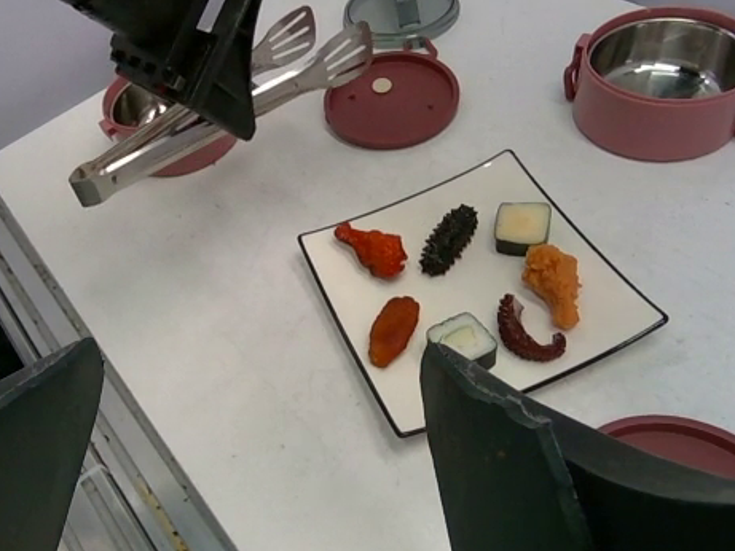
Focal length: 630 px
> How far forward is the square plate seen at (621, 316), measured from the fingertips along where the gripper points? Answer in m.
about 0.193 m
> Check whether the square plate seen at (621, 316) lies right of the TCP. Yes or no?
yes
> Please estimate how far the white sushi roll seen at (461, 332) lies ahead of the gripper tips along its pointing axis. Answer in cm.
about 18.5 cm
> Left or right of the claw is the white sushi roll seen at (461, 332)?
right
